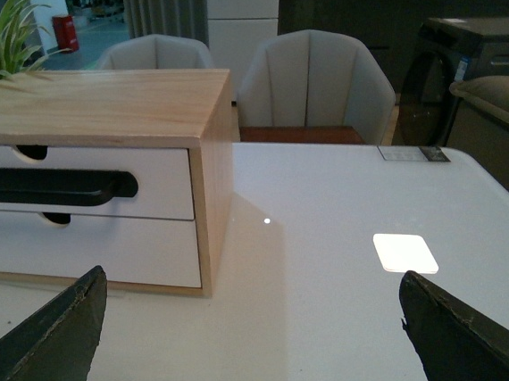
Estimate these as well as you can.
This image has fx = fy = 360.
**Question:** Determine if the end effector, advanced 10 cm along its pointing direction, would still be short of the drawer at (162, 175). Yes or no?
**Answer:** Yes.

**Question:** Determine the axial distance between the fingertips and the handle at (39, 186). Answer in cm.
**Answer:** 22.9 cm ahead.

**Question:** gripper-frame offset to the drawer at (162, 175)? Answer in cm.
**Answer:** Measured from the fingertips in the tool frame, the drawer at (162, 175) lies 6.8 cm left, 8.1 cm down and 23.5 cm forward.

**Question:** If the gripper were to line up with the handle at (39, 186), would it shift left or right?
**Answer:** I'd say left.

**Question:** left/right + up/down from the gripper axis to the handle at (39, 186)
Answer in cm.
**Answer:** Move the gripper 18.7 cm left and 9.0 cm down.

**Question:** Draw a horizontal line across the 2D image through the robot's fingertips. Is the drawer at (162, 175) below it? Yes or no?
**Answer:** No.

